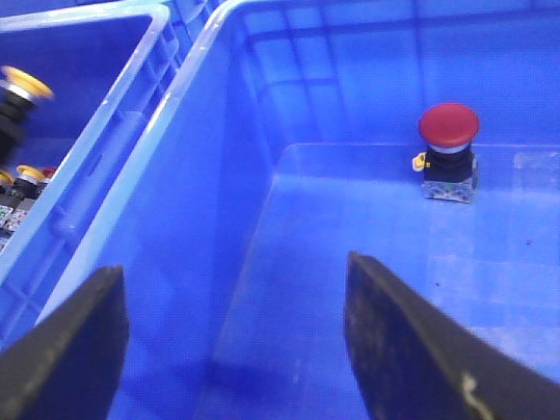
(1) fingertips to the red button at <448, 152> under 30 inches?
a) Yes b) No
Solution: a
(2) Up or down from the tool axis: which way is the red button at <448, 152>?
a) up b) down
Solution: b
